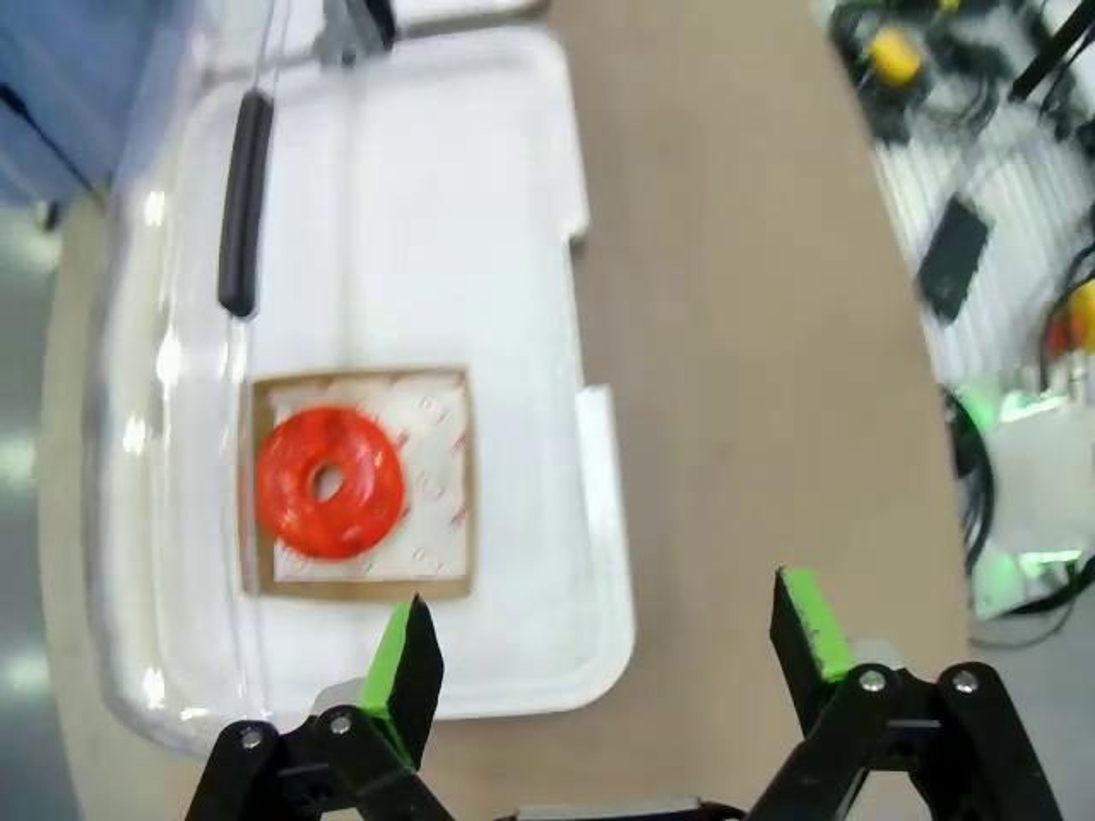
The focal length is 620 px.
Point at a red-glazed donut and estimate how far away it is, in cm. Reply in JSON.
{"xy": [344, 525], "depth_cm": 33.3}
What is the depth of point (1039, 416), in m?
0.438
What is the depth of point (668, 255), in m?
0.398
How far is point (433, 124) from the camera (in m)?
0.408
